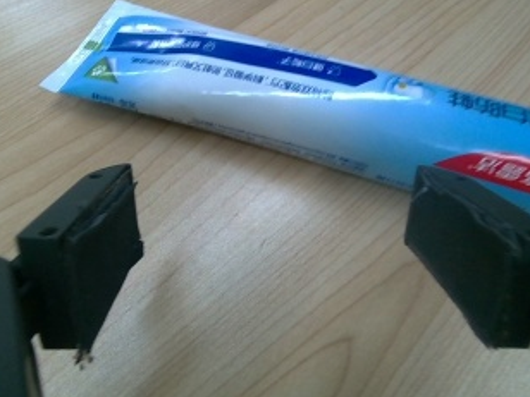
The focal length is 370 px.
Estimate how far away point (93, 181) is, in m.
0.090
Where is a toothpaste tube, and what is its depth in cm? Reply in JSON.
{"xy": [360, 119], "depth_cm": 12.3}
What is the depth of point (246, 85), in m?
0.131
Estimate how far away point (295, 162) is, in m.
0.150
